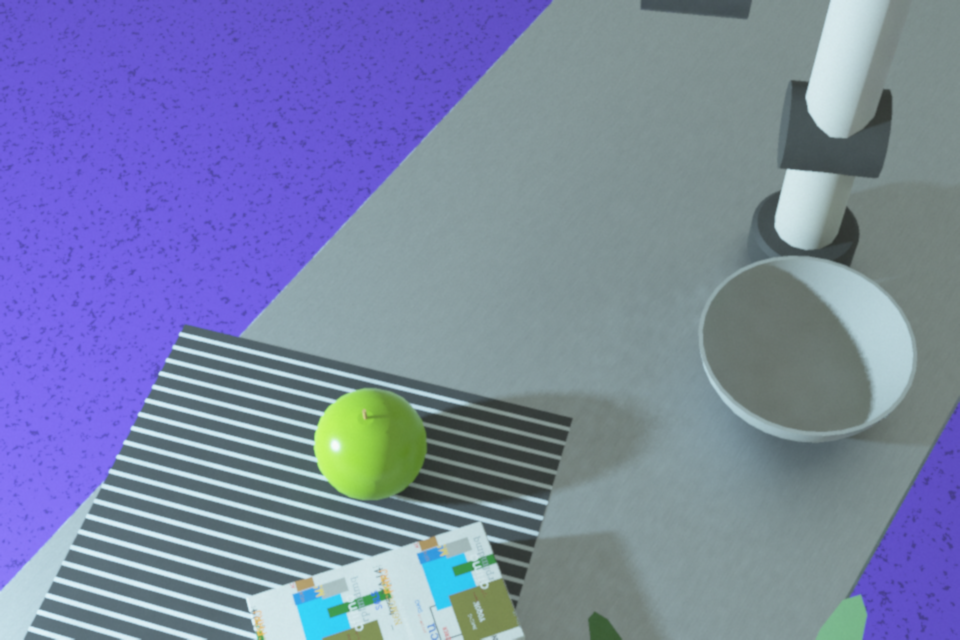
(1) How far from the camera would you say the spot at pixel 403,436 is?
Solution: 926 millimeters
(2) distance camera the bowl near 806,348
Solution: 1031 millimeters
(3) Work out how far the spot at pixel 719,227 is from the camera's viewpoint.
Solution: 1106 millimeters
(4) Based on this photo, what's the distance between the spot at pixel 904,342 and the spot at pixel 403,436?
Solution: 378 millimeters
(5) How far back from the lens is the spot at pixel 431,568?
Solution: 899 millimeters
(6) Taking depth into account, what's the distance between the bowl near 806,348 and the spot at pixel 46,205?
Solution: 1473 millimeters
